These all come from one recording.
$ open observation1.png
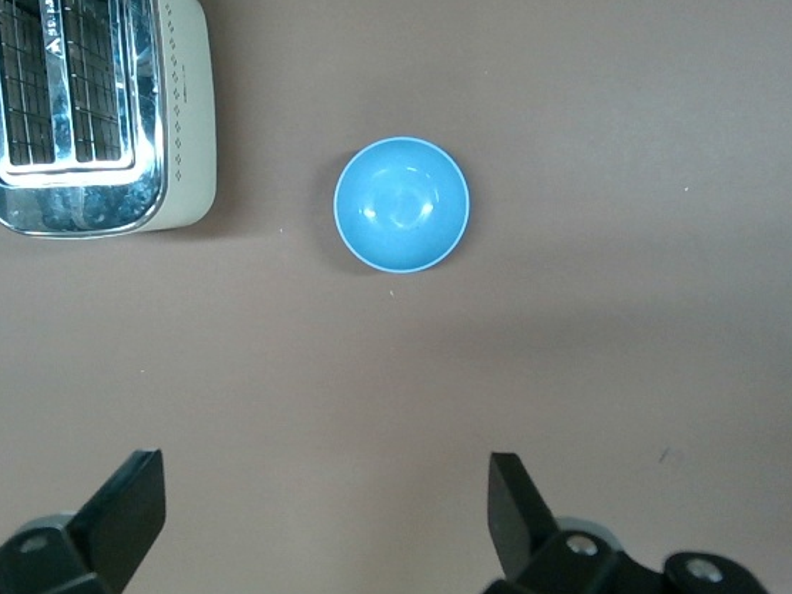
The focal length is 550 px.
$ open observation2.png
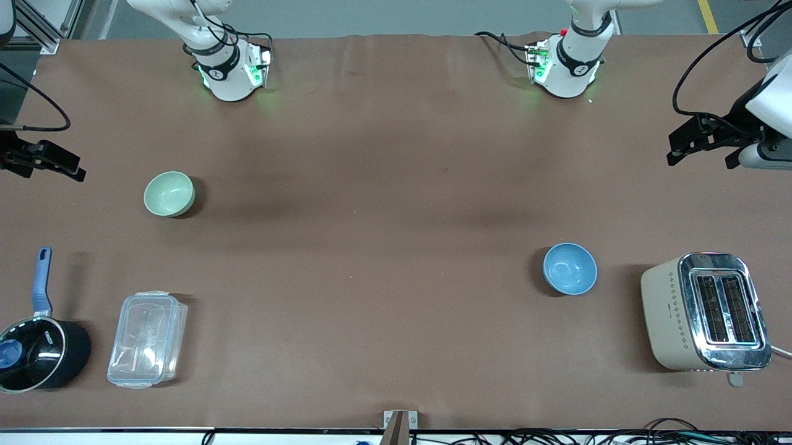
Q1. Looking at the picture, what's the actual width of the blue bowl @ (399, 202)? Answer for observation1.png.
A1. 14.1 cm

